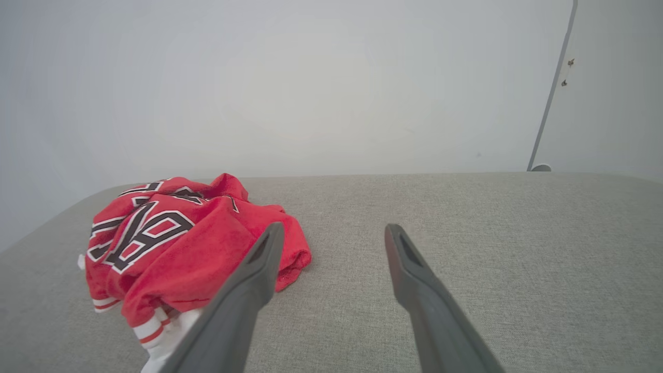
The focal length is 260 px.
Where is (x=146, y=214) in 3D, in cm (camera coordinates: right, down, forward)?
(-14.9, 2.2, 20.4)

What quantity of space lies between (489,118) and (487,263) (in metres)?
0.38

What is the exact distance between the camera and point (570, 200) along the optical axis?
0.30m

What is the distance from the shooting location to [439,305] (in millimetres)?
73

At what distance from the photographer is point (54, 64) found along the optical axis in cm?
60.4

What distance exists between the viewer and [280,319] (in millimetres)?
221

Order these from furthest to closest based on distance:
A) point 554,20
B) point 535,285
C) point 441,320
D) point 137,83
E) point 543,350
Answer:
point 137,83, point 554,20, point 535,285, point 543,350, point 441,320

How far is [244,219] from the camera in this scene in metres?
0.27

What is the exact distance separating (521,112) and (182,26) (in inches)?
27.29

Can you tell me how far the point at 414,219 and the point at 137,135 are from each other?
29.35 inches

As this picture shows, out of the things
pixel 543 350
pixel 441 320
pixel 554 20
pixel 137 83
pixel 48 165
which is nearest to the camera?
pixel 441 320

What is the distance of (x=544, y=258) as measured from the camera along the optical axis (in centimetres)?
23.5

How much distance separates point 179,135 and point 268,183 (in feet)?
1.20

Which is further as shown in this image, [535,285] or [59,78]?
[59,78]

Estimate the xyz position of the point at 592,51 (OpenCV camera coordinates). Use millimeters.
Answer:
(488, -253, 454)

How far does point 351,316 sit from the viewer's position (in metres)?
0.21

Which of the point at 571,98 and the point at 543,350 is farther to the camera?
the point at 571,98

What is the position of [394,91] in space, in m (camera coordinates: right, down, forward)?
(0.127, -0.189, 0.510)

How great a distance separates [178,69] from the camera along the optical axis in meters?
0.56

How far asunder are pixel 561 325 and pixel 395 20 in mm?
479

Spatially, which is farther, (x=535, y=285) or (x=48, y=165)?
(x=48, y=165)

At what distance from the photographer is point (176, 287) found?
0.18m

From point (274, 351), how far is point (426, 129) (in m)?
0.48
